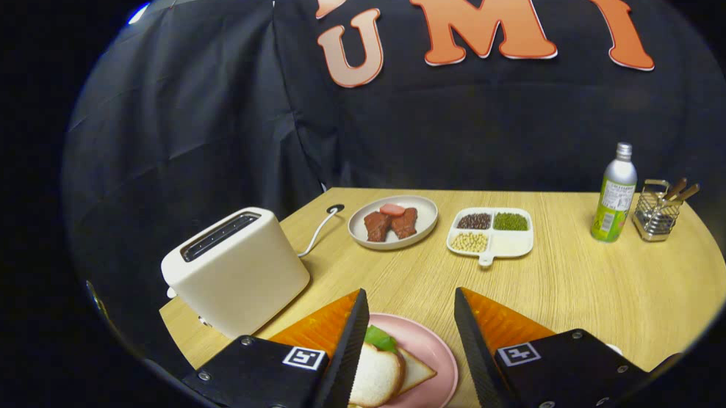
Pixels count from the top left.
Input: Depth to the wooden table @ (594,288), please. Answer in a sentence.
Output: It's 20.2 centimetres away.
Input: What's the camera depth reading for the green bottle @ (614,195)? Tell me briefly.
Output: Approximately 21.7 centimetres.
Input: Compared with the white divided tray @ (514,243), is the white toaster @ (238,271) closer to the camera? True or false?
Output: True
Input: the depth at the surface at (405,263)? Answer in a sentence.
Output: It's 41.7 centimetres away.
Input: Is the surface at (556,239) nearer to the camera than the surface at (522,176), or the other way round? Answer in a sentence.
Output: The surface at (556,239) is closest.
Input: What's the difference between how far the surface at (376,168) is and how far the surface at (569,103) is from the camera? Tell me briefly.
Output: 59.0 centimetres, approximately.
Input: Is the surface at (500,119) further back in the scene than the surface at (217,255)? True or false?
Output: True
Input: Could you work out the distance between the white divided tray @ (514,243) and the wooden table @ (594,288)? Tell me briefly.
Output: Roughly 17.6 centimetres.
